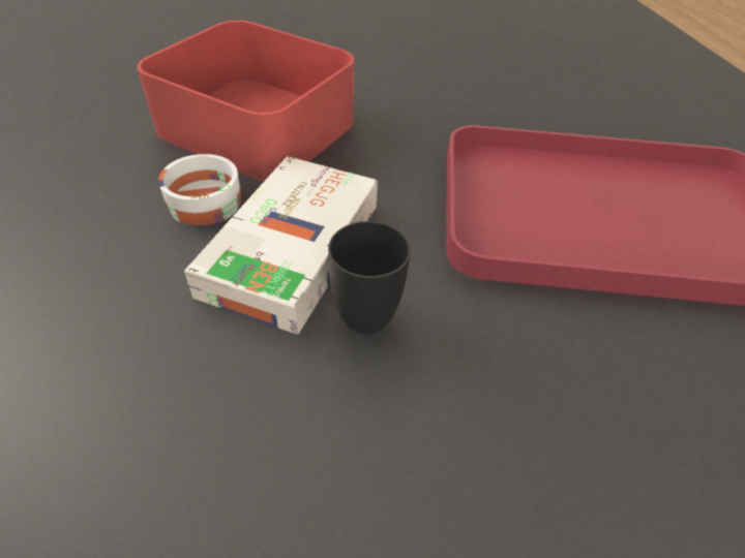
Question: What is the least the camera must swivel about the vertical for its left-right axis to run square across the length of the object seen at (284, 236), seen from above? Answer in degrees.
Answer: 19 degrees

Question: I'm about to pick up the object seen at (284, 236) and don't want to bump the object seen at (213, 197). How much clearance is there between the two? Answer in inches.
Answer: 0.8 in

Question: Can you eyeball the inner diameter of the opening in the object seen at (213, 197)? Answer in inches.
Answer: 2.0 in

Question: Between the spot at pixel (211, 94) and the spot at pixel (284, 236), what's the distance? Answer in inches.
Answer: 10.0 in

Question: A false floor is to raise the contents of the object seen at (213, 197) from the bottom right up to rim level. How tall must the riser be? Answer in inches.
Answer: 0.9 in

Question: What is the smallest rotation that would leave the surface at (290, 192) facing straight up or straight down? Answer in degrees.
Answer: 0 degrees

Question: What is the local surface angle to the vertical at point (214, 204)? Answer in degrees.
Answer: 1 degree

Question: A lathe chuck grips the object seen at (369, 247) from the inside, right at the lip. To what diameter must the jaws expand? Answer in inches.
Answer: 1.7 in

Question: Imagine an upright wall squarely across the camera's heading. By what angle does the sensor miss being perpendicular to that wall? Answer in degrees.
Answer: 43 degrees

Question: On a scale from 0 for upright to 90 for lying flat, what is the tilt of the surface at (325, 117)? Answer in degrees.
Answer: 0 degrees

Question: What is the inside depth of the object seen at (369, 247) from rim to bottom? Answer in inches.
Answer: 2.3 in

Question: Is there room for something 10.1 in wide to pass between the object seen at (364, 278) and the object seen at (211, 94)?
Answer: No

